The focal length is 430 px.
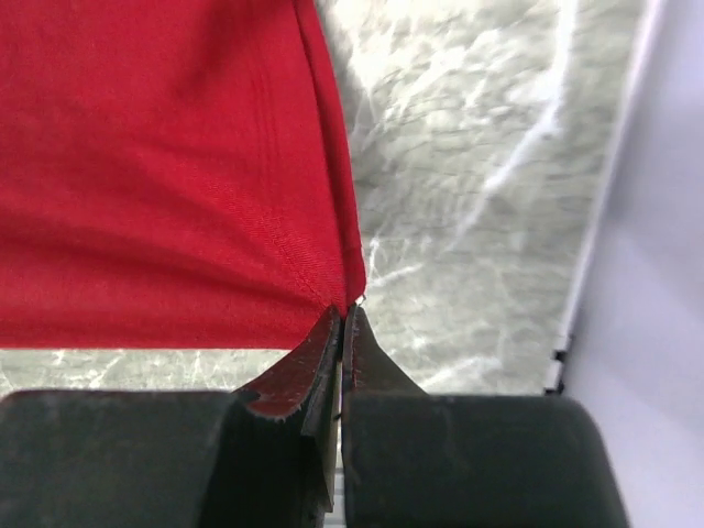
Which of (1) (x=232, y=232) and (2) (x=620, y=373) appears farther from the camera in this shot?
(2) (x=620, y=373)

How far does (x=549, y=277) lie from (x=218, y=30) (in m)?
0.192

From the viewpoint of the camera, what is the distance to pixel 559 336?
243 millimetres

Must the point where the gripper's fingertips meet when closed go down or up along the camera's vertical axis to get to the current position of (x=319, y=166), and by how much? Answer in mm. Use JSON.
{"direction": "up", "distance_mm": 59}

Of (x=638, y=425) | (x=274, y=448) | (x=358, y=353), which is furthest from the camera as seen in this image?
(x=638, y=425)

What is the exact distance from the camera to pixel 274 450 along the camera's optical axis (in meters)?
0.048

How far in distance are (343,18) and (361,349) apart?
0.455ft

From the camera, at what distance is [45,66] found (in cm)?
16.9

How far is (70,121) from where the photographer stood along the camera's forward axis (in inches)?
6.99

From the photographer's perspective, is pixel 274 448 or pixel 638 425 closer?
pixel 274 448

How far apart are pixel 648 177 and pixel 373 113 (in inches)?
5.25

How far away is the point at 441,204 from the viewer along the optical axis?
0.678 feet

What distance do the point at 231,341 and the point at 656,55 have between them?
0.772 ft

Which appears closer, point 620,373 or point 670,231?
point 670,231

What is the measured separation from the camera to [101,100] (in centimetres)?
17.5

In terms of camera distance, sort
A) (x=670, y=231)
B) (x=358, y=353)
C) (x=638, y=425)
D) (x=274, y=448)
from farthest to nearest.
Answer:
1. (x=638, y=425)
2. (x=670, y=231)
3. (x=358, y=353)
4. (x=274, y=448)

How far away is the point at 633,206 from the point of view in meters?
0.210

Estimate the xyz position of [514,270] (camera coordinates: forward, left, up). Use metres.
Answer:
(0.223, -0.079, -0.004)

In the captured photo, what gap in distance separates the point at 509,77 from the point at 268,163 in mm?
110

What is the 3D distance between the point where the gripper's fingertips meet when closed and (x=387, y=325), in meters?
0.087

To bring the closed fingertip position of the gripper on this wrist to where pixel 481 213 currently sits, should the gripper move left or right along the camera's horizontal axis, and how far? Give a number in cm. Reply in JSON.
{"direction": "right", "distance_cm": 6.4}

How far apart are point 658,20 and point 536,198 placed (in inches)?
3.38

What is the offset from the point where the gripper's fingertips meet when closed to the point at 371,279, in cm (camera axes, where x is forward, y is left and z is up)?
(7.2, -1.1, 0.9)

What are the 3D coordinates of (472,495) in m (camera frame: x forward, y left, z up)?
(0.029, -0.008, -0.016)

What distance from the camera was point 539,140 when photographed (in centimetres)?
19.7

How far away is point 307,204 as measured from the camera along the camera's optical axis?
0.189 metres

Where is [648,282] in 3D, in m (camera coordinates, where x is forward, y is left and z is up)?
(0.206, -0.138, -0.010)
